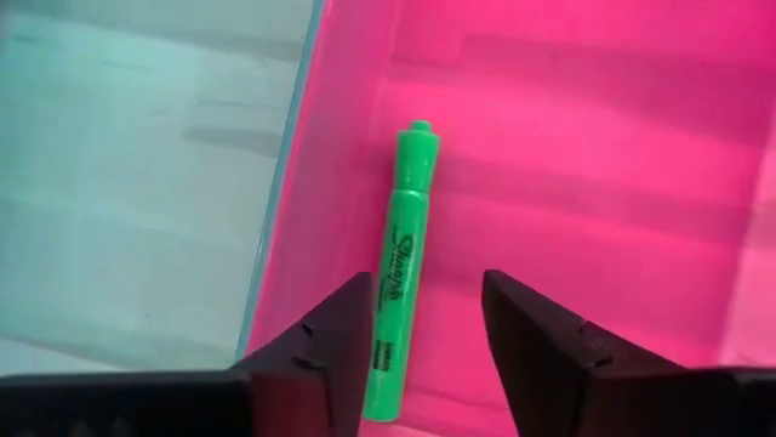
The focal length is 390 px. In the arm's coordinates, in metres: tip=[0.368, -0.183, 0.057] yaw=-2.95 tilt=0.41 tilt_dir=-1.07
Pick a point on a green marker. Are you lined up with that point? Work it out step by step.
Green marker: at (398, 270)
Going straight down, the gripper lands at: (437, 267)
Error right in the picture ≈ -0.014 m
Error up in the picture ≈ 0.001 m
Picture right, in the arm's axes = (cos(yaw), sin(yaw)) = (cos(-2.95), sin(-2.95)) = (-0.982, -0.190)
Picture up, in the arm's axes = (-sin(yaw), cos(yaw)) = (0.190, -0.982)
Move = error right * picture right + error up * picture up = -0.014 * (-0.982, -0.190) + 0.001 * (0.190, -0.982) = (0.014, 0.002) m
Target = tip + move = (0.368, -0.183) + (0.014, 0.002) = (0.382, -0.181) m
Length of the move = sqrt(0.014^2 + 0.002^2) = 0.014 m
Lined up (within 0.02 m)? 0.014 < 0.02, so yes
